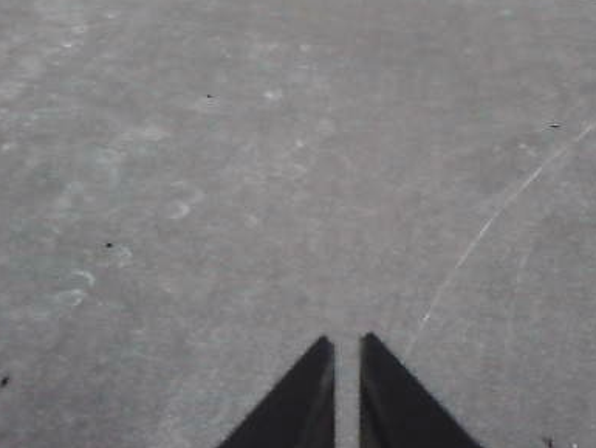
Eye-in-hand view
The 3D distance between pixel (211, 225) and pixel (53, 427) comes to 4.9 inches.
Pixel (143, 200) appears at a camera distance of 14.0 inches.
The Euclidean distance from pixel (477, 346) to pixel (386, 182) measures 4.9 inches.
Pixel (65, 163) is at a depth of 14.9 inches.
